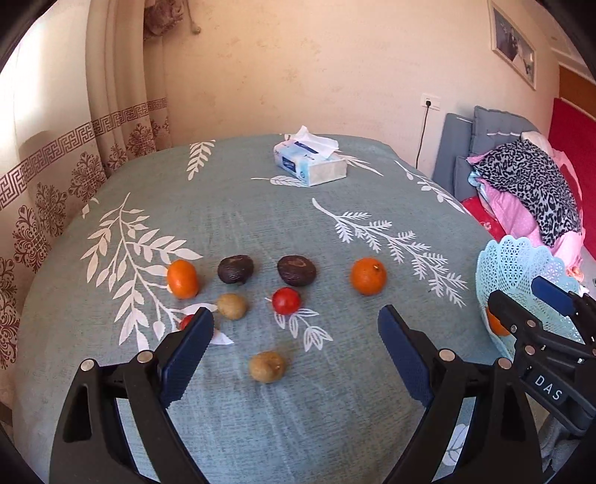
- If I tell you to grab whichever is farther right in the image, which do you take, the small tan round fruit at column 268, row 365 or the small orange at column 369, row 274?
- The small orange.
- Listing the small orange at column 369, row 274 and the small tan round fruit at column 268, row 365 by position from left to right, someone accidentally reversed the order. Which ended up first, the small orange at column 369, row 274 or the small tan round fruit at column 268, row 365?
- The small orange.
